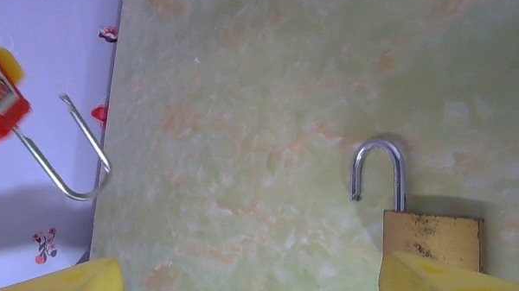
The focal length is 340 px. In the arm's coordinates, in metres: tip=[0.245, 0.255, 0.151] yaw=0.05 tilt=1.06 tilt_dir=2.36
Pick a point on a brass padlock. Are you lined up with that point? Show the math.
Brass padlock: at (448, 239)
Where the gripper would land if it went straight down: (435, 249)
Gap right in the picture ≈ 0.007 m
Gap up in the picture ≈ 0.005 m
Picture right, in the arm's axes = (cos(yaw), sin(yaw)) = (cos(0.05), sin(0.05)) = (0.999, 0.050)
Picture up, in the arm's axes = (-sin(yaw), cos(yaw)) = (-0.050, 0.999)
Move = gap right × picture right + gap up × picture up = 0.007 × (0.999, 0.050) + 0.005 × (-0.050, 0.999) = (0.007, 0.005) m
Goal = tip + move = (0.245, 0.255) + (0.007, 0.005) = (0.252, 0.260) m
Length of the move = √(0.007² + 0.005²) = 0.009 m
Lined up (within 0.02 m)? 0.009 < 0.02, so yes
